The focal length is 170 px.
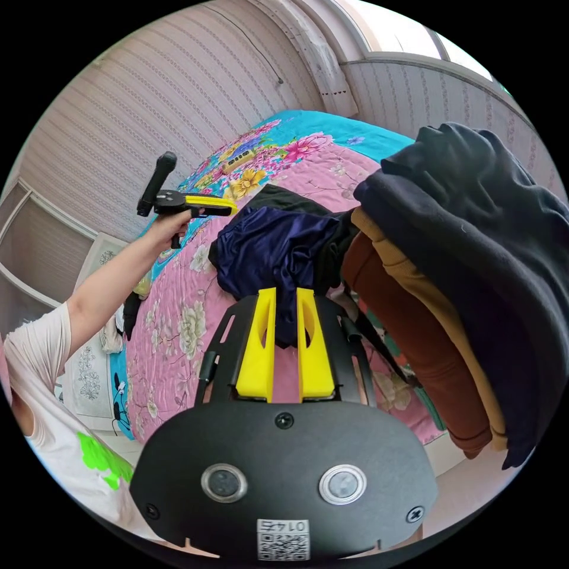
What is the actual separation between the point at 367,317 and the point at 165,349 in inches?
27.67

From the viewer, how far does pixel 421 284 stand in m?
0.103

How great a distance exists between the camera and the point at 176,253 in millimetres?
726

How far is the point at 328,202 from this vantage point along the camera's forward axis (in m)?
0.392

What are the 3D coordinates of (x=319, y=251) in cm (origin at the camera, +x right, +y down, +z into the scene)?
(5.5, -5.7, 23.5)

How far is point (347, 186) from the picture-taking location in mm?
385

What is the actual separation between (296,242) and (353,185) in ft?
1.023

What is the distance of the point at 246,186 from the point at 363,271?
67.9 centimetres

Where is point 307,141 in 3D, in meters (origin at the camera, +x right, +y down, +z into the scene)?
(0.119, -0.686, 0.582)

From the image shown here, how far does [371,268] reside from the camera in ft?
0.467

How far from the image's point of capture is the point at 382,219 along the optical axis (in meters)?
0.101

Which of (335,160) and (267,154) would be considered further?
(267,154)

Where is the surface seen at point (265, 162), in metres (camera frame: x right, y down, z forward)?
(-0.077, -0.596, 0.646)

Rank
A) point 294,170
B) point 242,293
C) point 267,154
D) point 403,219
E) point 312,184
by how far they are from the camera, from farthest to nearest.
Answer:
point 267,154, point 294,170, point 312,184, point 242,293, point 403,219

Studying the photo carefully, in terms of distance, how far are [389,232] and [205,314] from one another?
19.50 inches

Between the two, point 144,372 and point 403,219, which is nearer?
point 403,219

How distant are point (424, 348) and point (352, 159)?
1.915 feet

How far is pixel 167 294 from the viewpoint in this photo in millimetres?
638

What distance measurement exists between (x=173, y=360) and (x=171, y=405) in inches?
6.82

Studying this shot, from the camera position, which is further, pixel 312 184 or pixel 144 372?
pixel 144 372

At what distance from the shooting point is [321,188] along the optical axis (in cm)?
42.3

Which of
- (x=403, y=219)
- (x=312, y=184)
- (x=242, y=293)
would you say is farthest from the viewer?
(x=312, y=184)

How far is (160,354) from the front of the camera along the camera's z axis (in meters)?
0.553
